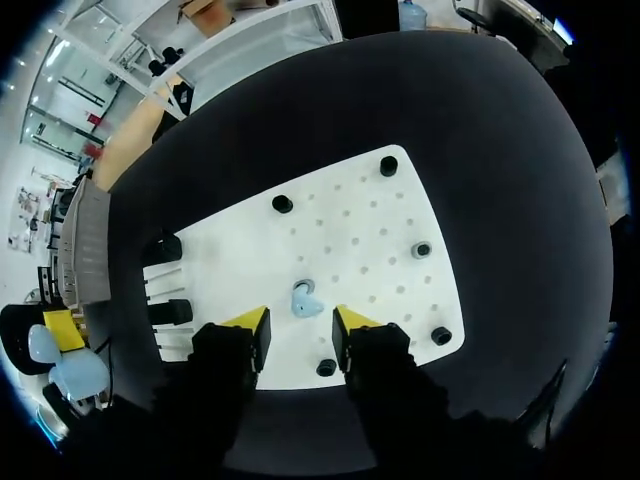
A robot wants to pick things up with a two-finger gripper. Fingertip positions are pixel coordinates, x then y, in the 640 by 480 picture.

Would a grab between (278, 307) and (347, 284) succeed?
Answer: Yes

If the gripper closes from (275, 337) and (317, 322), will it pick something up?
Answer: No

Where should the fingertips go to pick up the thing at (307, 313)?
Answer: [[285, 305], [337, 285]]

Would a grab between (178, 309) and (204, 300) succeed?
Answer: Yes

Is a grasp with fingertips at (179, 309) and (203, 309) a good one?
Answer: Yes

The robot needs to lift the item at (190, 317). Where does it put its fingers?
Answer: [[188, 272], [192, 343]]

